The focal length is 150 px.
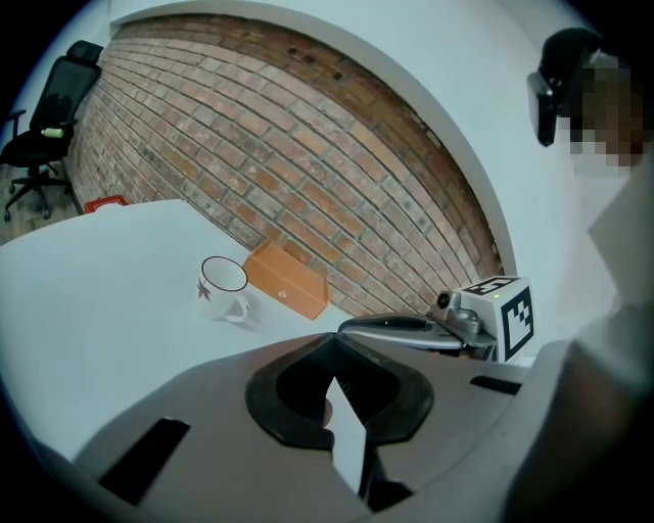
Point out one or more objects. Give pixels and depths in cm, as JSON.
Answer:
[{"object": "brick wall", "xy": [306, 153], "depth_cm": 38.5}]

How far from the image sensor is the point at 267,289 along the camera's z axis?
1.218 feet

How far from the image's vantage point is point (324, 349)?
0.09 m

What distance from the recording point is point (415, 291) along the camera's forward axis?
1.900 ft

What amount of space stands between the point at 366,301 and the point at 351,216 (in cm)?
32.8

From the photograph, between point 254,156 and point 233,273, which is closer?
point 233,273

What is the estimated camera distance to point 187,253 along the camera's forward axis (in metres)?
0.28

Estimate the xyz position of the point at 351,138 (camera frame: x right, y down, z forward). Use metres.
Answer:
(0.061, -0.352, 0.375)

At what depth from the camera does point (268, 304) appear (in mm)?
352

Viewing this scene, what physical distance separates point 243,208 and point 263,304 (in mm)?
296

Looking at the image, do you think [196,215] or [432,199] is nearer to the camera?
[196,215]

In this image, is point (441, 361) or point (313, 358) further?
point (313, 358)

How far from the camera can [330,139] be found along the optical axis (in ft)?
1.23

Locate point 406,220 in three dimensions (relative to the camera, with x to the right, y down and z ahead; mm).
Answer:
(252, -133, 472)

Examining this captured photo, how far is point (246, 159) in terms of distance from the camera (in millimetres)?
374

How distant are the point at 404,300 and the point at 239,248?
25.14 inches

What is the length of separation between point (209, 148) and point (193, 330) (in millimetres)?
511

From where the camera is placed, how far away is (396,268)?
533 mm
